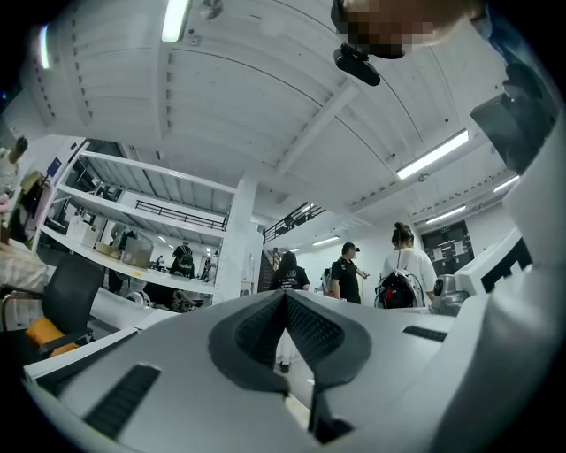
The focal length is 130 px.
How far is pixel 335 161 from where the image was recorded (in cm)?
187.8

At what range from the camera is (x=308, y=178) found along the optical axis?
227.7cm

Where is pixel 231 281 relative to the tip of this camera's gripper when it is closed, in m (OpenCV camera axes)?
(-0.536, 0.511, 1.137)

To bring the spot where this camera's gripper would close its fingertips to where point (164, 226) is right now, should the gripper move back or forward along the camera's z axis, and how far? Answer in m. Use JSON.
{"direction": "forward", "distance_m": 0.823}

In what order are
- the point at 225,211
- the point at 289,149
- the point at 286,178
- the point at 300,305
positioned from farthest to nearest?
the point at 286,178
the point at 289,149
the point at 225,211
the point at 300,305

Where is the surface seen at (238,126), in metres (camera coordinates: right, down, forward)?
(-0.586, -1.305, 1.450)

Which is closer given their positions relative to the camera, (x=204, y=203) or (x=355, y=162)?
(x=204, y=203)

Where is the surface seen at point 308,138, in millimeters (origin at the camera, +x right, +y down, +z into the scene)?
(296, -1053, 1417)

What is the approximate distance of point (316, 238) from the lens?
4.938m

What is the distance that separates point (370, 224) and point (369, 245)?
25.47 inches

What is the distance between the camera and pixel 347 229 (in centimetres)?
421.0

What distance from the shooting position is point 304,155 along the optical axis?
1.838 metres

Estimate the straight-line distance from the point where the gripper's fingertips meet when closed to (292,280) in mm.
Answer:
1508

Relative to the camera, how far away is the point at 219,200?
1294 millimetres

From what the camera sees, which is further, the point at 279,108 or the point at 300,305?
the point at 279,108

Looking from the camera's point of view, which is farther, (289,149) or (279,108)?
(289,149)

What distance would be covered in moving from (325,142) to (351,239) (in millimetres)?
3290

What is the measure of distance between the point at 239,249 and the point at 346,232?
3.827 metres

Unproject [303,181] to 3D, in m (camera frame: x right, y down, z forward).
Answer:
(0.375, -0.820, 2.372)

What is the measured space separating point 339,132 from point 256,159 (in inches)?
50.56

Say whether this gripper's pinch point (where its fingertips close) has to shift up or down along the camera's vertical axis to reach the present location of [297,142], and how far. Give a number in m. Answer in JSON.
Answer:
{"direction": "up", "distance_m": 1.137}

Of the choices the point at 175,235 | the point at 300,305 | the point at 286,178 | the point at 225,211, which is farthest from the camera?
the point at 286,178

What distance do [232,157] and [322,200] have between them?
70.18 inches

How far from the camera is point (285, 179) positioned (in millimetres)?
2186

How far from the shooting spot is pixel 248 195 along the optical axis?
65.46 inches

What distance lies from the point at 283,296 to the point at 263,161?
2226 mm

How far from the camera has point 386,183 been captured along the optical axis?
2.144 m
